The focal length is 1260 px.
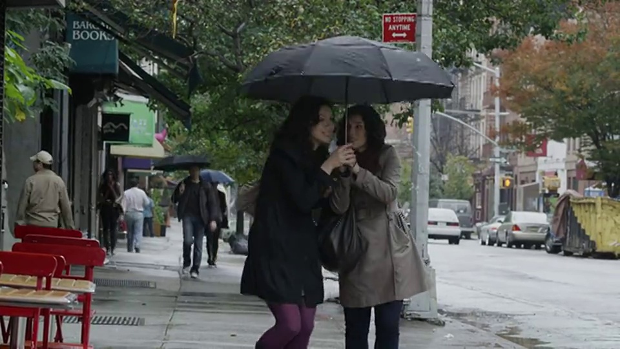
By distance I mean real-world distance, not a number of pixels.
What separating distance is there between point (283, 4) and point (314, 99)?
31.7ft

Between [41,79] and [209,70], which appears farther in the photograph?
[209,70]

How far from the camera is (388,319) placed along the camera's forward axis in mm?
7242

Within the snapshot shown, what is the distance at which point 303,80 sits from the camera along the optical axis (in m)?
7.93

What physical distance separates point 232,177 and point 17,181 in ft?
40.2

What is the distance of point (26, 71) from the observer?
10.1 metres

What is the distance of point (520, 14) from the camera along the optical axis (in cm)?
1794

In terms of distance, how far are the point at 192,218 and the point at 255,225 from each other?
44.4 feet

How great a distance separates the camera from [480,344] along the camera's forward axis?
39.3 feet

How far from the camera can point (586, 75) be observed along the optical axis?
4222cm

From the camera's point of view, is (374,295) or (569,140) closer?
(374,295)

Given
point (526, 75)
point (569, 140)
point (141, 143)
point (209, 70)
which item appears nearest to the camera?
point (209, 70)

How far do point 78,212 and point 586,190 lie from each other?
3437 centimetres

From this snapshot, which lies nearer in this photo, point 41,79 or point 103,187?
point 41,79

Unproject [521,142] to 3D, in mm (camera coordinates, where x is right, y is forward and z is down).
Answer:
(8238, 48938, -1245)

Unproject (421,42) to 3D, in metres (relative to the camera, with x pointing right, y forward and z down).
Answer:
(1.21, 13.65, -1.43)

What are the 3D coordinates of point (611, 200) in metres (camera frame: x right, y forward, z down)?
(9.24, 38.44, 0.80)

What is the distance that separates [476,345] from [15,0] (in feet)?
18.1

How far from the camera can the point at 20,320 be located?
742 centimetres

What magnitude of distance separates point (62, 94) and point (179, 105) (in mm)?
2106

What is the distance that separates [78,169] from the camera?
2614 cm

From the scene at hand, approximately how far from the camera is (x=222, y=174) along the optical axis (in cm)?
2950

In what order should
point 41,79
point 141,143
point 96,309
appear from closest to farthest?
point 41,79
point 96,309
point 141,143
